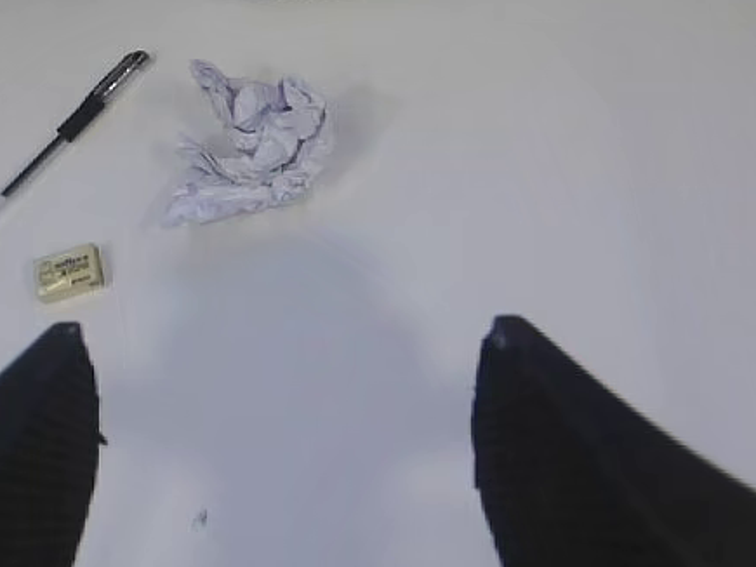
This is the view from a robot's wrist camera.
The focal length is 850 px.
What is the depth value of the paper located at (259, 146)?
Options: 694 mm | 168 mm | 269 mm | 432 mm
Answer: 432 mm
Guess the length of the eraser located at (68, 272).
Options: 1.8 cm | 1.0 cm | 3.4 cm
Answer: 3.4 cm
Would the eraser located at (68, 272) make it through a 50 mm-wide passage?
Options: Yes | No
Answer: Yes
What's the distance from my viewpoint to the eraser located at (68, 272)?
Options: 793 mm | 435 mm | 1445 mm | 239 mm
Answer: 435 mm
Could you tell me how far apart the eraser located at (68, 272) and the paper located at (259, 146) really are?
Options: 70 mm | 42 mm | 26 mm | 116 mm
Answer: 116 mm
